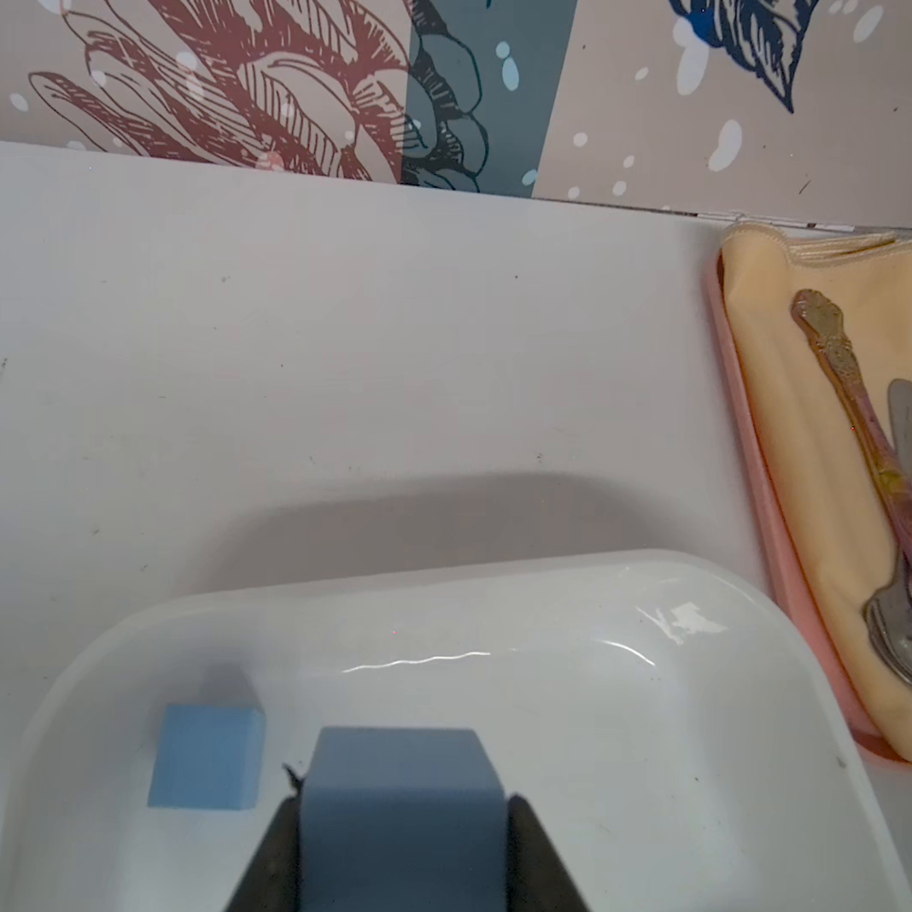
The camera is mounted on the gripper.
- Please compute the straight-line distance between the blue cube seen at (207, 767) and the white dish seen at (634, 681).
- ~0.170m
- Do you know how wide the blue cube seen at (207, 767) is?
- ~0.034m
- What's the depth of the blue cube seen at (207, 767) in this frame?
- ~0.190m
